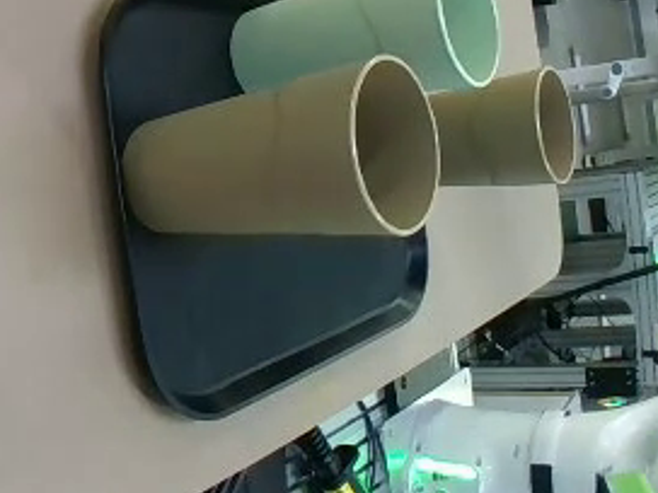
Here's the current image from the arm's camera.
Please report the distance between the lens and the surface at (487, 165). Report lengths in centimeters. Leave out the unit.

60.3

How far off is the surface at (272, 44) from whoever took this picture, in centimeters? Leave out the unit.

53.6

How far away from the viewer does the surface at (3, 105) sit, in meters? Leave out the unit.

0.413

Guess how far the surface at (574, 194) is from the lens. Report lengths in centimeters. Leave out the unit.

244.9

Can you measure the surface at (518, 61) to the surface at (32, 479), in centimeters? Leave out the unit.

78.6

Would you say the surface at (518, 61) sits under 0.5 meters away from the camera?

No.

